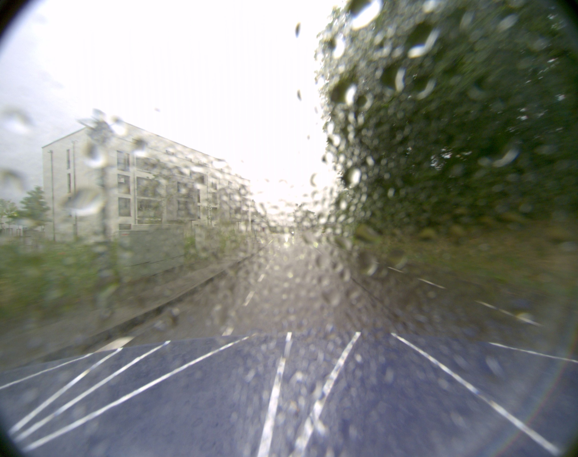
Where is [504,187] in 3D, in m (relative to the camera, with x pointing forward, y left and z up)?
(6.91, -7.30, 1.47)

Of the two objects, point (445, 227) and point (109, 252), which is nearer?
point (109, 252)

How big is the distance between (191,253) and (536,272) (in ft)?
38.6

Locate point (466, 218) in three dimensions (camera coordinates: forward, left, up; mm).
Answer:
(9386, -8138, 558)

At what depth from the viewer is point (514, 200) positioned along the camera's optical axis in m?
7.52

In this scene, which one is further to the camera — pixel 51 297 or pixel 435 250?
pixel 435 250

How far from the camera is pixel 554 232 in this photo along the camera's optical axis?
611 centimetres

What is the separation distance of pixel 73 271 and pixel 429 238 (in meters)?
14.3

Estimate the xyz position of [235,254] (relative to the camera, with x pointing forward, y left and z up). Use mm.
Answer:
(12731, 3439, -1498)

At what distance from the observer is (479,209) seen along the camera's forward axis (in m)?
8.46

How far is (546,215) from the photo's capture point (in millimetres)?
6792

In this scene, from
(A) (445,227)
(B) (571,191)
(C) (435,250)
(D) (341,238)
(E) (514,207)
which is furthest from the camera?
(D) (341,238)

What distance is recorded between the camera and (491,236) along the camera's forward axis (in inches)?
311

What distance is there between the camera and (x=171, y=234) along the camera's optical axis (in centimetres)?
738

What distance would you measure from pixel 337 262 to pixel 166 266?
716 centimetres

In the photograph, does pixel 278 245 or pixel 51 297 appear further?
pixel 278 245

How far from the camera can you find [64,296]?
4.15m

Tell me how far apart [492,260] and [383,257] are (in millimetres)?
5593

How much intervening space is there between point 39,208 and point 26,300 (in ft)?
39.7

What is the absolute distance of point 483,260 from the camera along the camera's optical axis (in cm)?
678

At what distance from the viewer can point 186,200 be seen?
3176cm

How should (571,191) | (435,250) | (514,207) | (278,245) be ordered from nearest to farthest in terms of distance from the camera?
(571,191) < (514,207) < (435,250) < (278,245)

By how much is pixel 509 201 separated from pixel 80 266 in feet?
46.2
